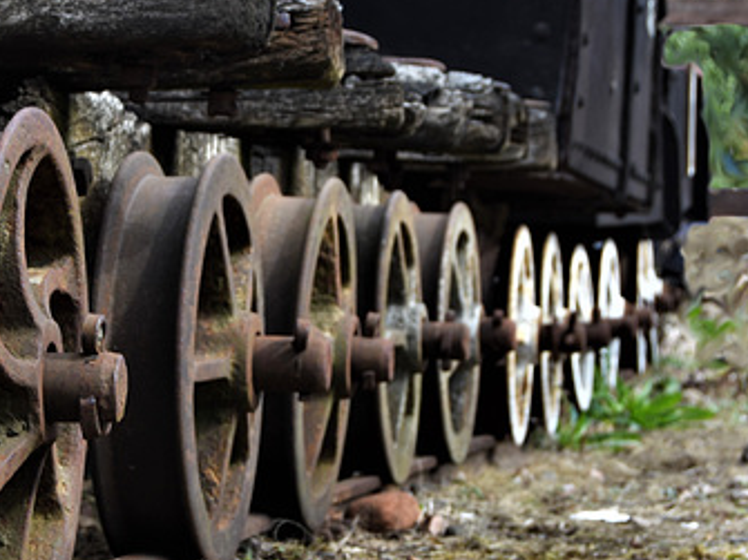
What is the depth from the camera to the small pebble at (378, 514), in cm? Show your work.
Edges: (346, 518), (417, 497)
Actual span parallel to the image plane ~ 20.7 cm
Apparent span = sqrt((417 - 346)**2 + (518 - 497)**2) = 74 px
Focal length ~ 1880 px
Distance = focal length * actual span / apparent span = 1880 * 20.7 / 74 = 525.9 cm
